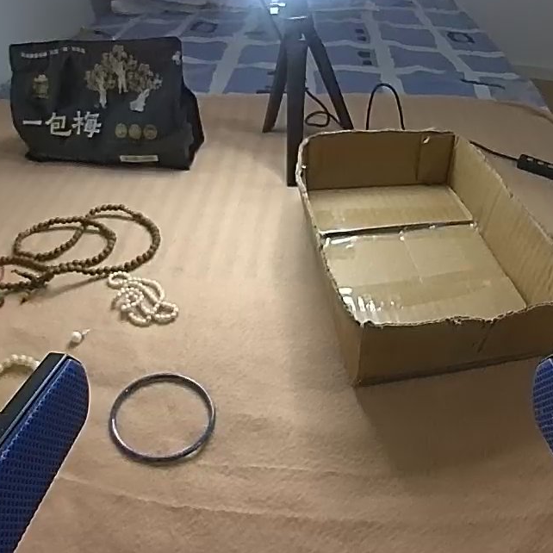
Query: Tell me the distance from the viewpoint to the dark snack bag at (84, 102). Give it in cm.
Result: Around 57.3 centimetres.
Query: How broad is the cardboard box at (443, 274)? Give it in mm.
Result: Something like 189 millimetres.
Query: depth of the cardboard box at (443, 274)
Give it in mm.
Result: Close to 438 millimetres.
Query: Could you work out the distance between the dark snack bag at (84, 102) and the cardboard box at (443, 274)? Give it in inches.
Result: Looks like 17.2 inches.
